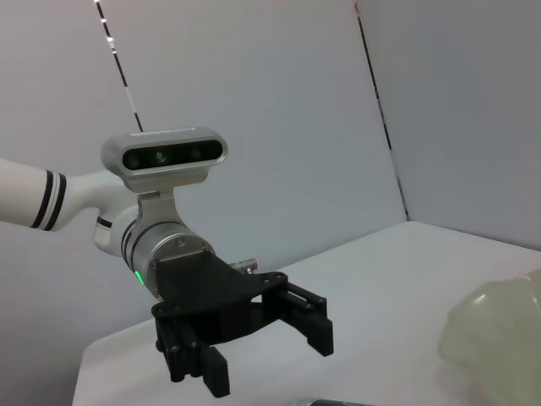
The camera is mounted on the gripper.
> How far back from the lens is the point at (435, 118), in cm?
77.9
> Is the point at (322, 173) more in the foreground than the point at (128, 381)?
No.
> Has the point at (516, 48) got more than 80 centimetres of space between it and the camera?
No.
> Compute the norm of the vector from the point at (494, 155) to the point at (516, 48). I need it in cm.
14.9
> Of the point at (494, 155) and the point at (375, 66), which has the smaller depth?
point at (494, 155)
